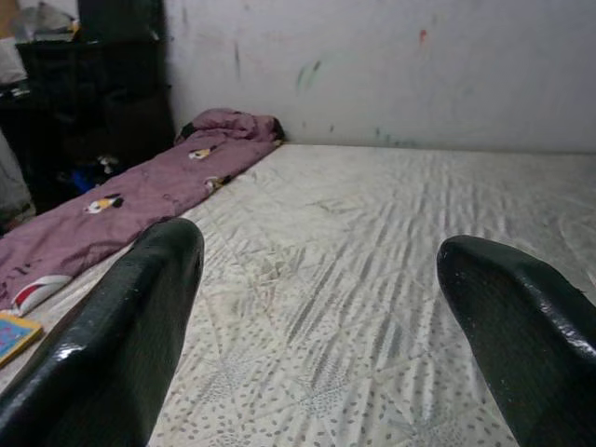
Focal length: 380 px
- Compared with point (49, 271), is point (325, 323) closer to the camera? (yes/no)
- yes
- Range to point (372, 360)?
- Close to 56 cm.
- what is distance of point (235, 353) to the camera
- Roughly 59 cm.
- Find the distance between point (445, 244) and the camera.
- Approximately 10 cm.
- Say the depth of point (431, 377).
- Somewhere near 52 cm.
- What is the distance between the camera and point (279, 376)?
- Its depth is about 55 cm.
